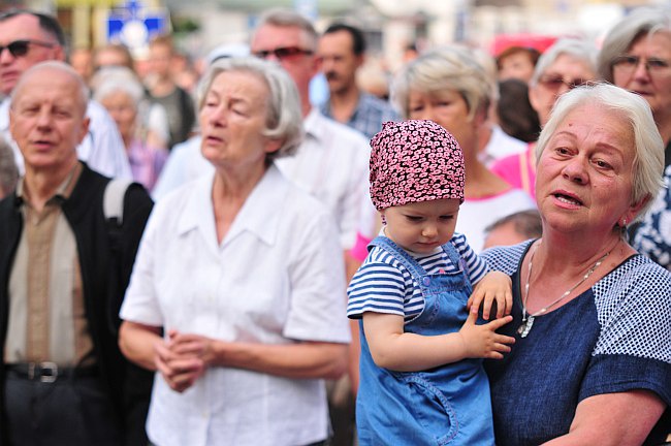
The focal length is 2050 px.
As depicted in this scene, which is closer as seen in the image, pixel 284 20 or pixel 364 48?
pixel 284 20

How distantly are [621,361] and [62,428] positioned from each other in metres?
4.14

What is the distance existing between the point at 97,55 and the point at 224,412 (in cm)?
1769

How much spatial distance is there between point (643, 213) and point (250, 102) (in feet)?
10.4

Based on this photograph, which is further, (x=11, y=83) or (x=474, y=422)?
(x=11, y=83)

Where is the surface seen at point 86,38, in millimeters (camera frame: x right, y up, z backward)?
(-7538, 5571, -62000)

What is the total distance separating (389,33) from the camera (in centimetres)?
7306

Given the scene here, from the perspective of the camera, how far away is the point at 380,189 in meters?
5.68

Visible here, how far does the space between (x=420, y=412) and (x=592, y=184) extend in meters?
0.78

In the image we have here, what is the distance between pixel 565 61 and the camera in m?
11.7

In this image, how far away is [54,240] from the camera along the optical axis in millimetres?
9156

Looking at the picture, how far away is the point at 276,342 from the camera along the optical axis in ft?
27.2

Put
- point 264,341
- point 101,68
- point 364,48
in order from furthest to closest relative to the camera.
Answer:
point 101,68
point 364,48
point 264,341

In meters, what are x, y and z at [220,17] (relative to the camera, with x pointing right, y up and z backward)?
(-4.06, 7.27, -72.37)

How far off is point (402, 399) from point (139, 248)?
142 inches

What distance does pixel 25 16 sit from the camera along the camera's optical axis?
12.7 metres

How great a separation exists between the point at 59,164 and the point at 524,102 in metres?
5.81

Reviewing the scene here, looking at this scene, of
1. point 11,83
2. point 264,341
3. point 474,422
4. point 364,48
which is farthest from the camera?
point 364,48

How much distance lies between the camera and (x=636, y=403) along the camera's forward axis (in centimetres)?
523

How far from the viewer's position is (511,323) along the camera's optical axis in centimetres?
576

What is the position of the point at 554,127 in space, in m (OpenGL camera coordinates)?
(0.63, 0.27, -5.87)

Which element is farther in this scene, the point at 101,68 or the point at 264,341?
the point at 101,68

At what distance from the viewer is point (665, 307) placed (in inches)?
212
